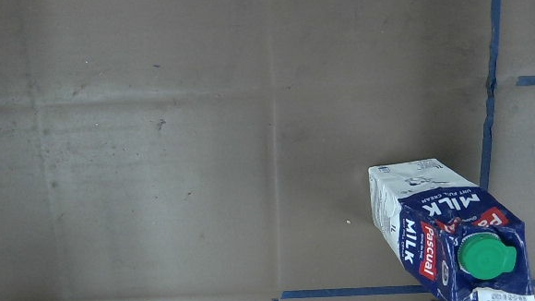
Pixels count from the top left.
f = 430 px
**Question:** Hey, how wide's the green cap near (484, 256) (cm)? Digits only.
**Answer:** 4

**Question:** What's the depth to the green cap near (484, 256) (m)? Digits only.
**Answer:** 0.29

